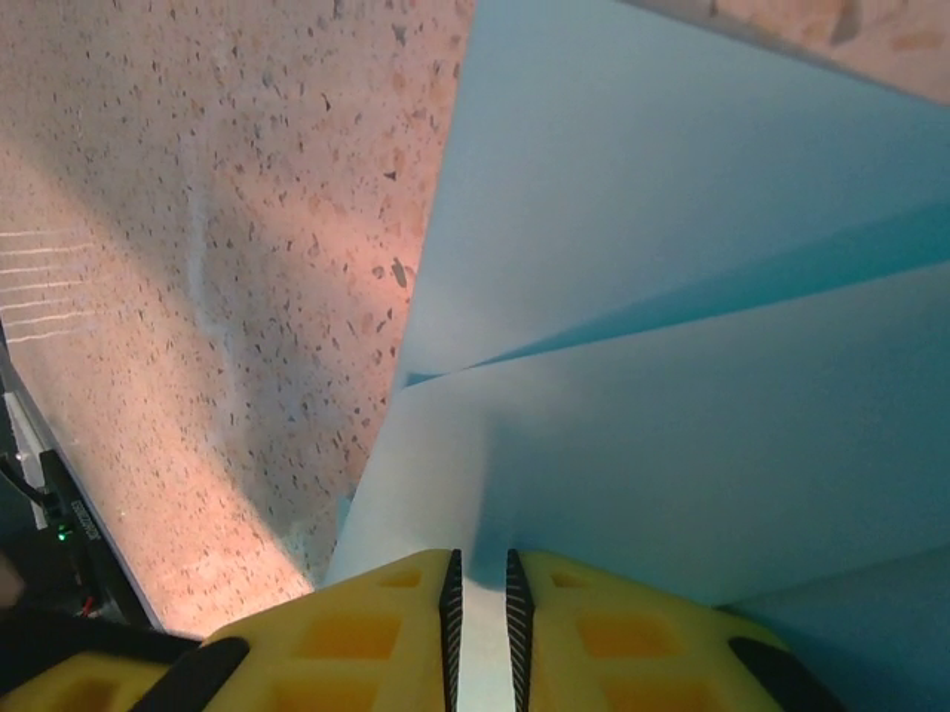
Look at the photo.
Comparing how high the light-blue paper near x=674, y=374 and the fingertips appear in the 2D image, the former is higher.
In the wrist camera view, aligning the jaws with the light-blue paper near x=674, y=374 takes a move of 0.021 m to the right and 0.042 m up.
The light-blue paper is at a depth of 0.066 m.
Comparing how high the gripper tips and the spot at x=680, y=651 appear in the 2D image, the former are higher.
